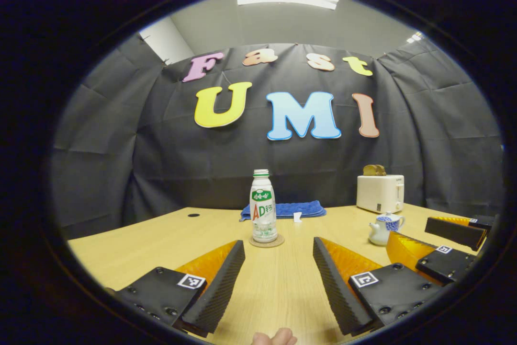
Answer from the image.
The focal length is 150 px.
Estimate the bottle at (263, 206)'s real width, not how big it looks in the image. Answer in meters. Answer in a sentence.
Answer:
To grasp the bottle at (263, 206), the gripper must open about 0.061 m.
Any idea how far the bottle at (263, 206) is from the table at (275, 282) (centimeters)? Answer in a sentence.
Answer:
A straight line from the bottle at (263, 206) to the table at (275, 282) would be 19.7 cm long.
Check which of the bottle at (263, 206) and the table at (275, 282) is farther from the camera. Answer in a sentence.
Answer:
Of the bottle at (263, 206) and the table at (275, 282), the more distant from the viewpoint is the bottle.
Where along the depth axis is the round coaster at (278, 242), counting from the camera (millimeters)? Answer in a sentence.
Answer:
From where the picture was taken, the round coaster at (278, 242) is about 362 mm away.
